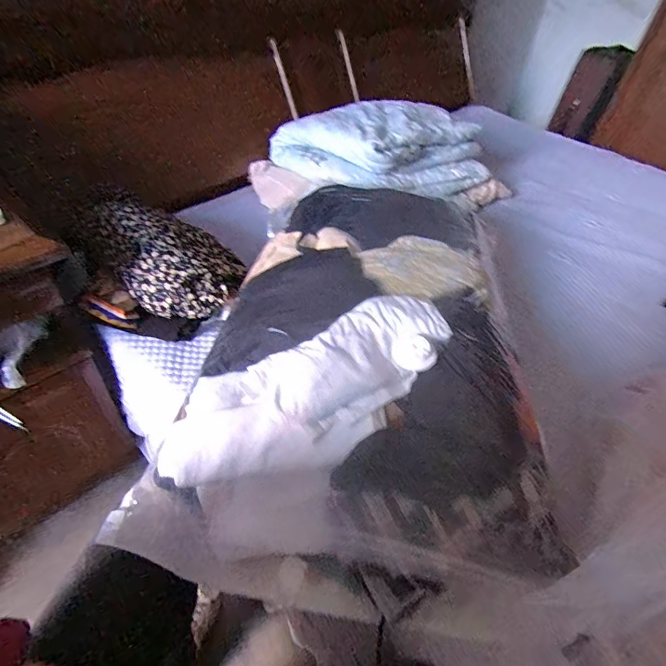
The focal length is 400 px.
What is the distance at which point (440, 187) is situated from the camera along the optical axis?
103.6cm

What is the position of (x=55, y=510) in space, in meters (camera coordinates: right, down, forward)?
(-0.629, 0.403, 0.902)

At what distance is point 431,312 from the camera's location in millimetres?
534

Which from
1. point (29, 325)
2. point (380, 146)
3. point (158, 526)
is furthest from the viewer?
point (380, 146)

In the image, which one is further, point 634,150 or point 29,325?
point 634,150

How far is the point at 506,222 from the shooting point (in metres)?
1.088

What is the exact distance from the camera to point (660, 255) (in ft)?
3.408

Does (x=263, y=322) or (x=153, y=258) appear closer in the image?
(x=263, y=322)

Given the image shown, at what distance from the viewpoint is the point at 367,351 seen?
49.8 cm

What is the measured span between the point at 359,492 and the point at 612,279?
0.910 meters

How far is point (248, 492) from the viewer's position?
44.9 centimetres

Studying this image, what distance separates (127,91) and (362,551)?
601mm

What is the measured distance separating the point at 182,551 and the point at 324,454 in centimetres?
18.6

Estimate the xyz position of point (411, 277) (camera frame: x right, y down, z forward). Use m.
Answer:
(0.118, -0.083, 0.599)

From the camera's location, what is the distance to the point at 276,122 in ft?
3.625

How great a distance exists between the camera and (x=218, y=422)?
45.9cm

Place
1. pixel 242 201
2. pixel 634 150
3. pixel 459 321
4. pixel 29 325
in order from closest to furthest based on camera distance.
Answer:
pixel 459 321 < pixel 29 325 < pixel 242 201 < pixel 634 150

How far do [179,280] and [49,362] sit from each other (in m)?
0.316

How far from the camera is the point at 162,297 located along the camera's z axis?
2.094 ft

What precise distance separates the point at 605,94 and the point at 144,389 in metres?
2.437

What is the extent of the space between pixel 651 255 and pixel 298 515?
1.120m

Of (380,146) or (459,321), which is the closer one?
(459,321)

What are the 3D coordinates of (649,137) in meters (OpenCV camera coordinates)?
(1.363, -0.839, 1.718)
